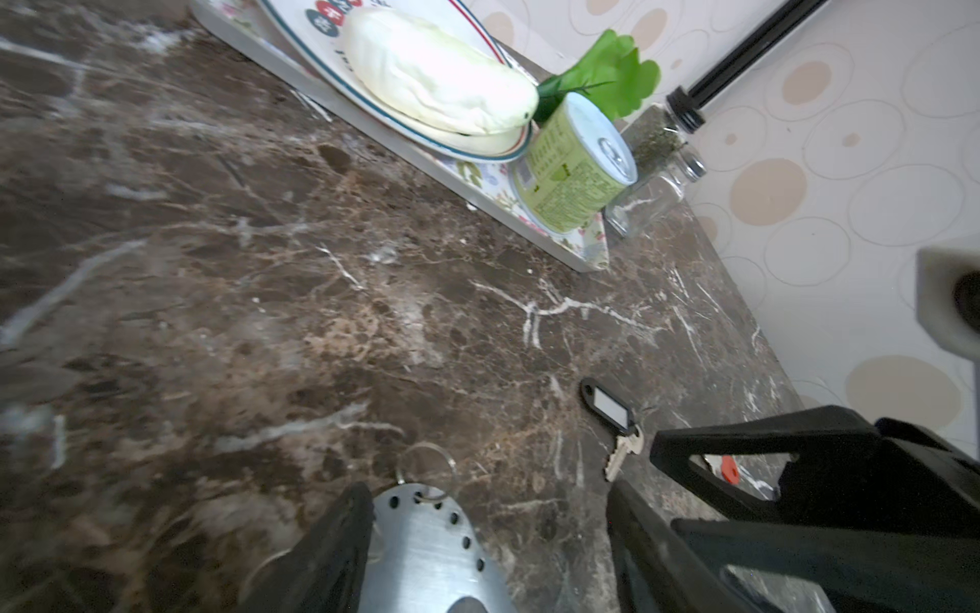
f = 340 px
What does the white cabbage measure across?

4.9 cm

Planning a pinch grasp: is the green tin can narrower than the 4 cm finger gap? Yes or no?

no

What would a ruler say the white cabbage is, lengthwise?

11.3 cm

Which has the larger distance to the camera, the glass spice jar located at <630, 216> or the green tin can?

the glass spice jar

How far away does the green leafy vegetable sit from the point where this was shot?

25.0 cm

